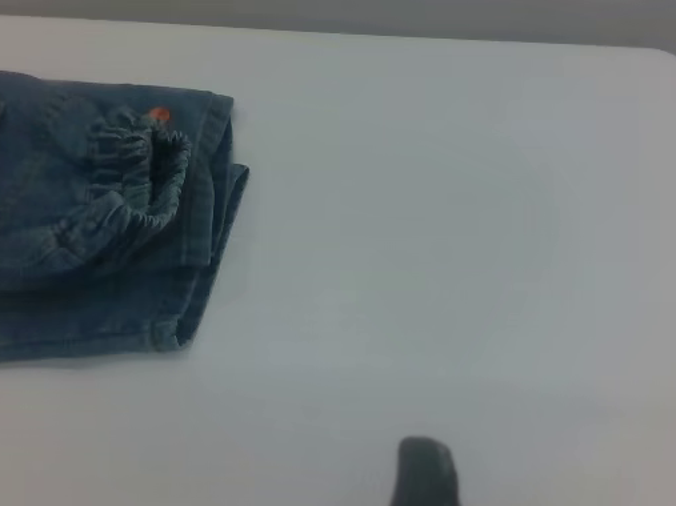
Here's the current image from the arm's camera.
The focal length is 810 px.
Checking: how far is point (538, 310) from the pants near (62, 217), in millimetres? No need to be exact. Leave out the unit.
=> 328
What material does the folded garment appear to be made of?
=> Denim fabric
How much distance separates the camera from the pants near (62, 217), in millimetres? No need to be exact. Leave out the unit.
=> 555
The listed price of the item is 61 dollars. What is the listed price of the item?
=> 61 dollars
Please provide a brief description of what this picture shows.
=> The picture shows a folded blue denim garment with a gathered elastic section lying at the left of a pale, plain surface, with a dark gripper tip visible at the bottom edge.
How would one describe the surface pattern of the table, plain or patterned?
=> Plain, without a pattern
